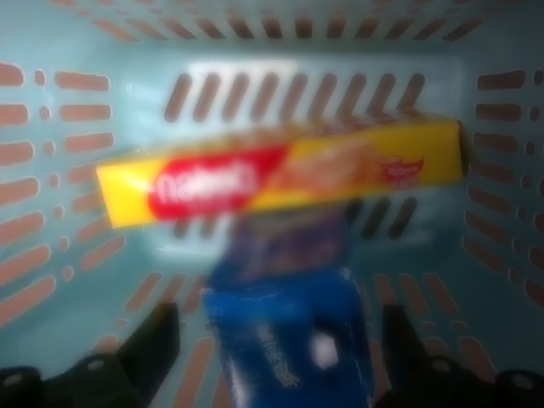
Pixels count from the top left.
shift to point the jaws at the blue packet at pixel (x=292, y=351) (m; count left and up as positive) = (-0.005, -0.005)
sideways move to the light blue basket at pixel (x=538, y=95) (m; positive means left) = -0.134
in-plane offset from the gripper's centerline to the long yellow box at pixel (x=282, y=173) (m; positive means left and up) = (+0.004, +0.052)
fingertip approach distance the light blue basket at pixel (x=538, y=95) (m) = 0.063
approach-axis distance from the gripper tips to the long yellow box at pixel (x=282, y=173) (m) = 0.056
